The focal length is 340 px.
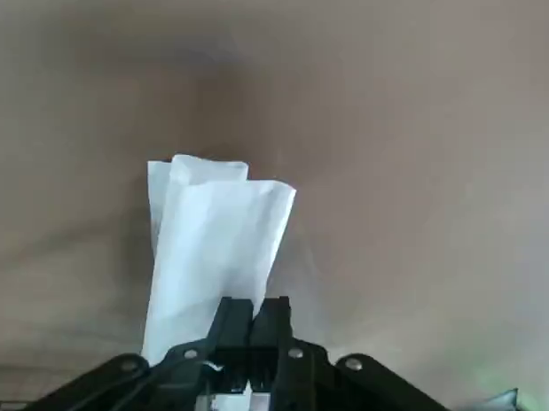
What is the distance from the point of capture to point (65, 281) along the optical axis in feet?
0.539

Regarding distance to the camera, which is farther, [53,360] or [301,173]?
[53,360]

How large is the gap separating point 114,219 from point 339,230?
0.112 metres

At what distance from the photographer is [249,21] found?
4.85 inches

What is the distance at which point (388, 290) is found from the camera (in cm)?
22.6

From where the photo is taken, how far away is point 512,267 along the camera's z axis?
0.246 m

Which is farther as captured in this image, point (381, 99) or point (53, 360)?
point (53, 360)

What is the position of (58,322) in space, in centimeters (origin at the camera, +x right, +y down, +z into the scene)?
(-11.2, 6.1, 17.7)

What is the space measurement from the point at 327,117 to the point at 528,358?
0.355 metres

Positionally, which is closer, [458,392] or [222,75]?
[222,75]

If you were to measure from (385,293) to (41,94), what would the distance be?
21.3cm

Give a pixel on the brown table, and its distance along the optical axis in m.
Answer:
(417, 125), 0.162 m

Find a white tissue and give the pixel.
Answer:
[217, 243]

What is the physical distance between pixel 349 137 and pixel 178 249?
0.091m

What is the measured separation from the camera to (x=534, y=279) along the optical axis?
0.262 meters

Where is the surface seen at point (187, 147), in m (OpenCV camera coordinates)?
(-0.036, -0.024, 0.143)

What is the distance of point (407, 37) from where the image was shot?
13.9 centimetres

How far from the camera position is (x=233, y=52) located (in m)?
0.128

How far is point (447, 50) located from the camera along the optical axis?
0.146m
